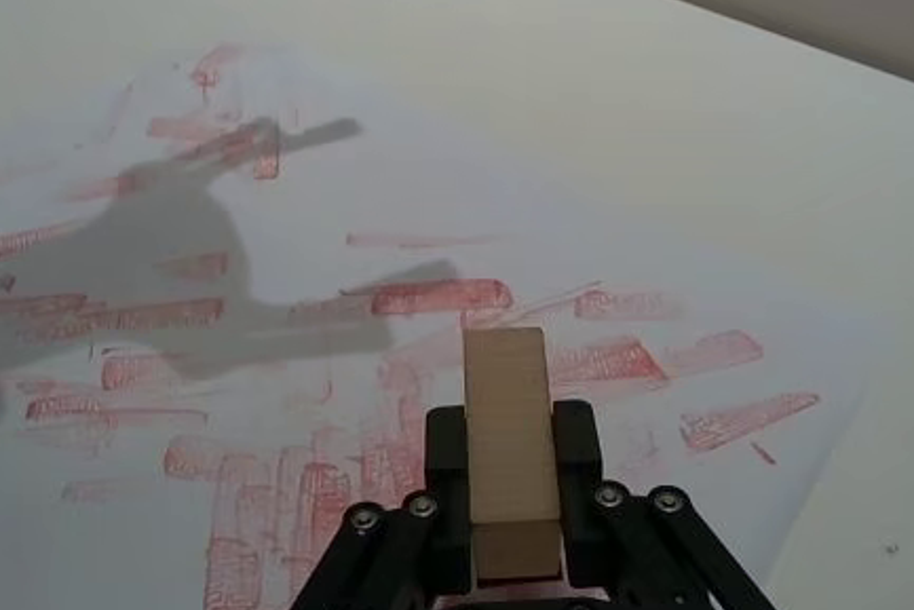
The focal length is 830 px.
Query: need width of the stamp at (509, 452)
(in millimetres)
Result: 17
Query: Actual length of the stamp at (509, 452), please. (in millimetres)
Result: 49
